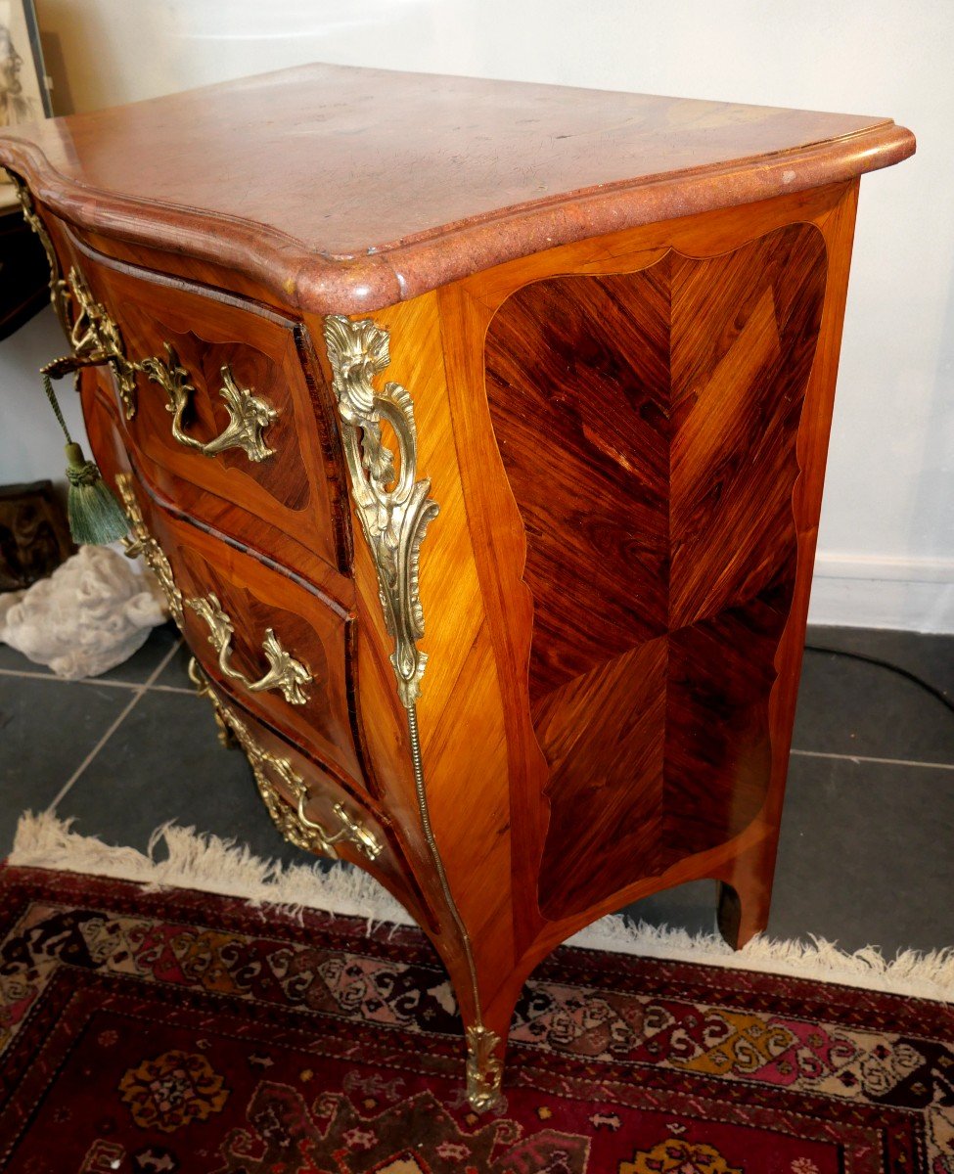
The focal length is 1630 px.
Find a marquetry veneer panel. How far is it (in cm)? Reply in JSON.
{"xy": [656, 540], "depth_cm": 129.0}
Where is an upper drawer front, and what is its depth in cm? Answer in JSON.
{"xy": [227, 406], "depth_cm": 124.8}
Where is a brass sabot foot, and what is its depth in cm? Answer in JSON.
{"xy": [483, 1069], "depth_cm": 156.0}
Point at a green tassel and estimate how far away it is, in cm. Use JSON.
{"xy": [85, 483], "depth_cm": 165.8}
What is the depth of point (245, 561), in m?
1.36
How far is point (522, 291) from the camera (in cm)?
112.3
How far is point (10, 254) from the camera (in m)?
1.82
